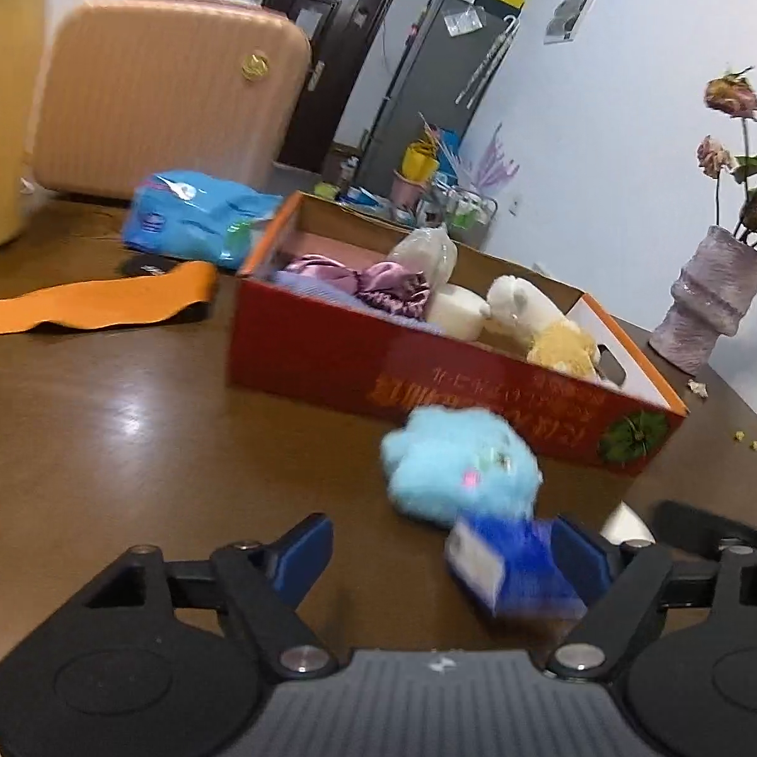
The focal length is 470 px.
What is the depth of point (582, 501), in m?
0.311
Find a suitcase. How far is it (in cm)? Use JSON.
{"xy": [163, 92], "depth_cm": 33.1}
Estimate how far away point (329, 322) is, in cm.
24.1
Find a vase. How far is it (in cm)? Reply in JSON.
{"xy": [711, 300], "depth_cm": 64.1}
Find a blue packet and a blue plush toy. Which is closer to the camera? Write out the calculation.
Blue packet: pixel (201, 215), depth ≈ 34.0 cm
Blue plush toy: pixel (462, 468), depth ≈ 23.4 cm
Depths: 23.4 < 34.0
Answer: blue plush toy
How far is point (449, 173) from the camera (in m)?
2.264
